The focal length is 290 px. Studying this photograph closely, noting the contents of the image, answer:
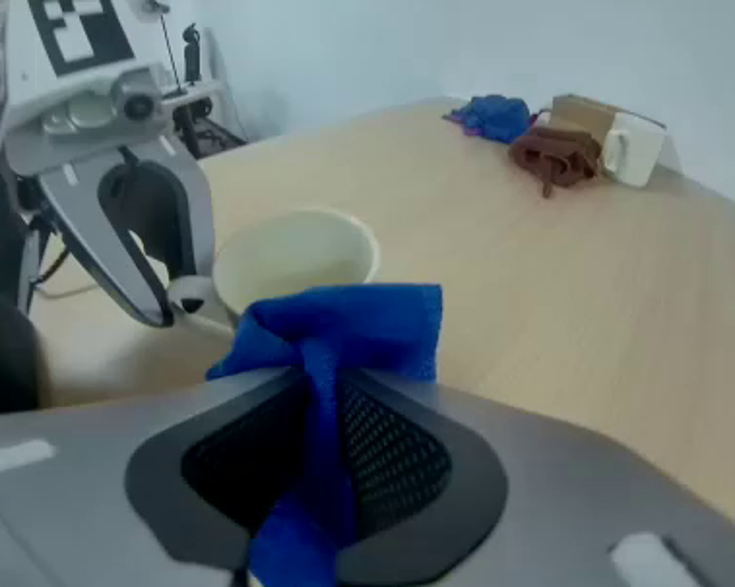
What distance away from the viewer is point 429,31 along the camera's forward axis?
637 millimetres

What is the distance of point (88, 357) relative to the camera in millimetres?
189

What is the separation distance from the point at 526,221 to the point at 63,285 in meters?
0.551

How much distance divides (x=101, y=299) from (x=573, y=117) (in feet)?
2.616

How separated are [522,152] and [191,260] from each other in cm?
47.1

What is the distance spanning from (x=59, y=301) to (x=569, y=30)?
979mm

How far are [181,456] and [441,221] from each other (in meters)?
0.319

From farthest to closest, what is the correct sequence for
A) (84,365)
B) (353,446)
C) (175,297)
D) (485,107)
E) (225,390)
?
(485,107) > (84,365) > (175,297) > (353,446) > (225,390)

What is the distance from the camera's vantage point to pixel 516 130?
18.77 inches

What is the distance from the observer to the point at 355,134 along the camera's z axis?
0.510 metres

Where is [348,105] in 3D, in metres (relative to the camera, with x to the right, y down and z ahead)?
(-0.065, -0.806, 1.089)

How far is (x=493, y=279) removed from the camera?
268mm

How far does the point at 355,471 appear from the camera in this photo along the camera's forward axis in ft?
0.353

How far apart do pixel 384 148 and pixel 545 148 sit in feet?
0.847

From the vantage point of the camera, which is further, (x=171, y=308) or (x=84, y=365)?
(x=84, y=365)

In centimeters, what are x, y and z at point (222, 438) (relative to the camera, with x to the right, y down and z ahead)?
(-3.5, 3.9, 6.8)

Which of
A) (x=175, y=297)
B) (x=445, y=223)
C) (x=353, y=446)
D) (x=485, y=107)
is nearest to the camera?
(x=353, y=446)

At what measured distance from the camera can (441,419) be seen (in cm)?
7.9

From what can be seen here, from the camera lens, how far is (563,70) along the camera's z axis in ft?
1.571

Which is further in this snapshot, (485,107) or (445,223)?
(485,107)

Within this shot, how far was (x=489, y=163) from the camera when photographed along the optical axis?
428mm

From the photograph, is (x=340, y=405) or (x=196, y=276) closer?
(x=340, y=405)

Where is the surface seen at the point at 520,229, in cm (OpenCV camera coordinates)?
(17.8, -6.6, 31.9)
